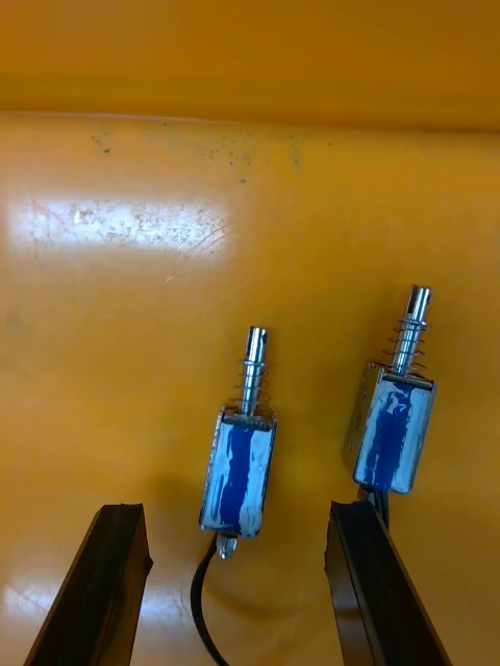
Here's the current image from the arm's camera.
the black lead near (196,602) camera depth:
0.12 metres
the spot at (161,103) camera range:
0.11 metres
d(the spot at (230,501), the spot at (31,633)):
0.08 metres
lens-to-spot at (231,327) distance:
0.11 metres
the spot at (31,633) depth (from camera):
0.12 metres
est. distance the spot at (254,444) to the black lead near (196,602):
0.06 metres
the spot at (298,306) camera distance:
0.11 metres
